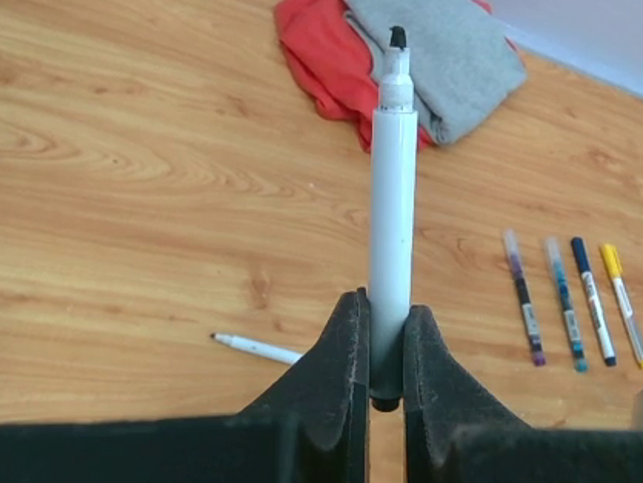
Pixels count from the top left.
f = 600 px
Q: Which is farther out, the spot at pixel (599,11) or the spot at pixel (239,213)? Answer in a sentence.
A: The spot at pixel (599,11), it's more distant.
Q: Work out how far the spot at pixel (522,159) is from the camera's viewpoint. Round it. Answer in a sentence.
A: The camera is 66 cm from the spot at pixel (522,159).
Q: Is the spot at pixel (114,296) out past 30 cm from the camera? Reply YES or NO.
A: YES
